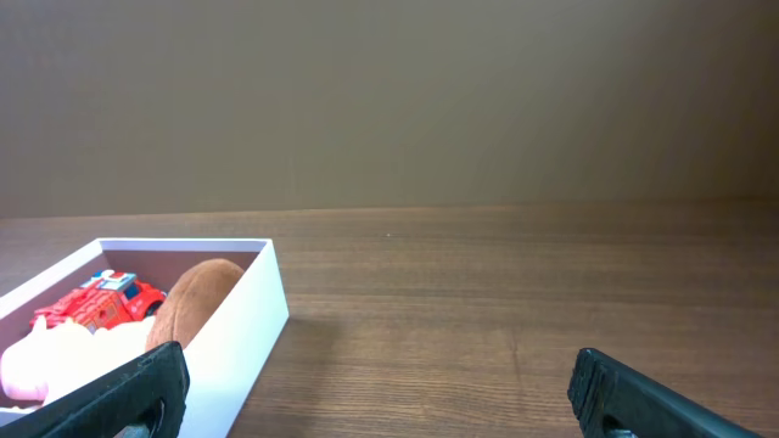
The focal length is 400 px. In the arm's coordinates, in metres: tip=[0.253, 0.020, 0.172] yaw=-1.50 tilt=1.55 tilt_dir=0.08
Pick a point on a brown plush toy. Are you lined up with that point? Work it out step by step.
Brown plush toy: pixel (201, 290)
Where the gripper would land if lowered vertically: below the picture
Error right in the picture ≈ -0.154 m
Error up in the picture ≈ 0.183 m
Picture right, in the arm's axes = (cos(yaw), sin(yaw)) = (cos(-1.50), sin(-1.50)) = (0.071, -0.997)
Picture up, in the arm's axes = (-sin(yaw), cos(yaw)) = (0.997, 0.071)
Move = error right · picture right + error up · picture up = -0.154 · (0.071, -0.997) + 0.183 · (0.997, 0.071) = (0.172, 0.167) m
Goal = tip + move = (0.253, 0.020) + (0.172, 0.167) = (0.425, 0.187) m
Length of the move = √(0.172² + 0.167²) = 0.240 m
Lined up (within 0.02 m)? 0.240 ≥ 0.02, so no
